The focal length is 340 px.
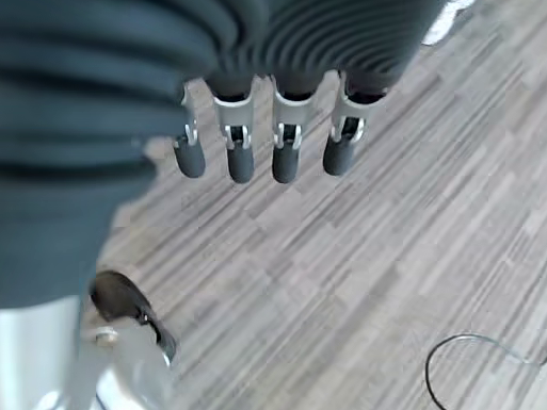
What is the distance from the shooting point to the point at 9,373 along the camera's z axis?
8.8 cm

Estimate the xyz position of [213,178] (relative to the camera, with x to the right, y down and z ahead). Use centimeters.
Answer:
(-12.3, -5.4, 68.5)

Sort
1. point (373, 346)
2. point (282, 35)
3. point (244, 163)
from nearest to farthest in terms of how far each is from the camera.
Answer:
point (282, 35) < point (244, 163) < point (373, 346)

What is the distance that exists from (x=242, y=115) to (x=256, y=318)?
1.726 feet

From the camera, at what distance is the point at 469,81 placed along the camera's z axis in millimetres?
974

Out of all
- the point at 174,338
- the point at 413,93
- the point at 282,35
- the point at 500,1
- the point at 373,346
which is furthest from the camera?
the point at 500,1

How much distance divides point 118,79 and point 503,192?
1012 millimetres

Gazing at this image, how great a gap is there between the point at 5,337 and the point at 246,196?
61.5 centimetres

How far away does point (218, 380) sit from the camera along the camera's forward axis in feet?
1.915

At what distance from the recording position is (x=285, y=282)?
2.185 feet

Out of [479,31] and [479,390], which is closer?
[479,390]

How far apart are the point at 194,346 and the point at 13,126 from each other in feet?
1.975

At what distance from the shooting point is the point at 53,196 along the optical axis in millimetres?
66

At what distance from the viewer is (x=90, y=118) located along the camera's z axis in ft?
0.208

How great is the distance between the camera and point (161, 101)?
0.073m

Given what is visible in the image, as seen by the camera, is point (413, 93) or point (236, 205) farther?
point (413, 93)

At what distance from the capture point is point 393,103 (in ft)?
2.891

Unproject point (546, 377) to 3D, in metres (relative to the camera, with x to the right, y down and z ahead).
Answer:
(0.609, 0.388, 0.769)

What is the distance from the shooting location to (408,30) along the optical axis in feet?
0.364

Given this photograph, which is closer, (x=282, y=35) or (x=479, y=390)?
(x=282, y=35)

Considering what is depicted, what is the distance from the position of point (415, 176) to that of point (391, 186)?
0.072 meters

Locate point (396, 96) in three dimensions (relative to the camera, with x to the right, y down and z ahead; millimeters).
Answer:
(306, -271, 891)

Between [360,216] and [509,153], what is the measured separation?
0.472 metres
